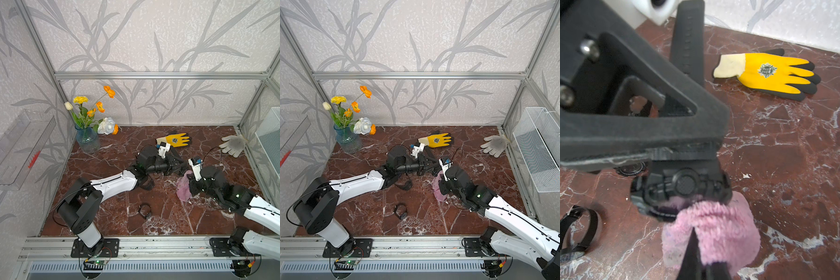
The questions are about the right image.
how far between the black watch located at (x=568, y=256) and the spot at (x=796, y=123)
About 45.7 centimeters.
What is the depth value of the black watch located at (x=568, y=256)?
About 24.0 centimeters.
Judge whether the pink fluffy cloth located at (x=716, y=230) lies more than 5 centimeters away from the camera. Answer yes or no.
Yes.
